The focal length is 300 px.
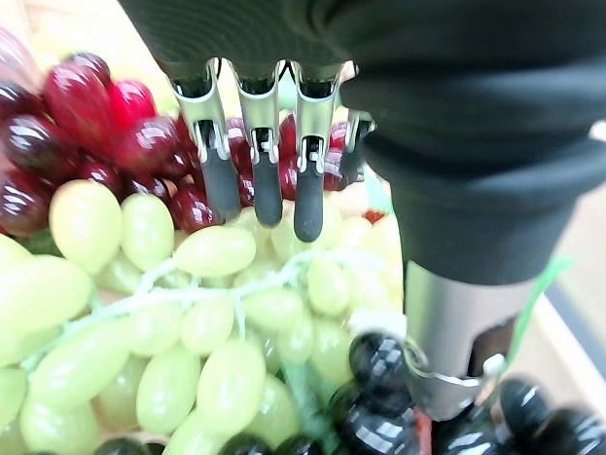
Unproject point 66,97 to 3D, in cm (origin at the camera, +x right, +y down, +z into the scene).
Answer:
(-9.6, -5.2, 12.9)

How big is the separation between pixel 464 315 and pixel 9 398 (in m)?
0.15

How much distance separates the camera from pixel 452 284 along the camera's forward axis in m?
0.06

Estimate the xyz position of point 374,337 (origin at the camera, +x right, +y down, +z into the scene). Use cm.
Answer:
(2.8, 4.3, 11.5)

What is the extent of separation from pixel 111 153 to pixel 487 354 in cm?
15.5

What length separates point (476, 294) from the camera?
0.205ft

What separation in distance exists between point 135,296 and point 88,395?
0.04m

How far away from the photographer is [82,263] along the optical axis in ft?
0.39

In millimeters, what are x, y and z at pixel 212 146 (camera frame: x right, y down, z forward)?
(-34, -30, 118)

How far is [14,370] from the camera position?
0.361 feet

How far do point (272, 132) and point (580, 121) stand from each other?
0.322 feet

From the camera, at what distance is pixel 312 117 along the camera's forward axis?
11.7cm

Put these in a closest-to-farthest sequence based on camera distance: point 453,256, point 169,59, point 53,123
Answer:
point 453,256 → point 169,59 → point 53,123

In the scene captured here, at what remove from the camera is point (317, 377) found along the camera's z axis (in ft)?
0.40

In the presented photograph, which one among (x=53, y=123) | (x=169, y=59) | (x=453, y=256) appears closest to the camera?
(x=453, y=256)

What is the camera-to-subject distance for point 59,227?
0.12 m

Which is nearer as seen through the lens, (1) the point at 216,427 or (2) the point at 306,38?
(2) the point at 306,38

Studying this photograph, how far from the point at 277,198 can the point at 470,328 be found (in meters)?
0.09

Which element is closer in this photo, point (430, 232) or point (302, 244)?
point (430, 232)

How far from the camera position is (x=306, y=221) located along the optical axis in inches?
5.18

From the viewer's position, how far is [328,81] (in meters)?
0.11

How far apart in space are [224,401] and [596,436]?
128 mm

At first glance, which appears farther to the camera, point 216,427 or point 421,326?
point 216,427
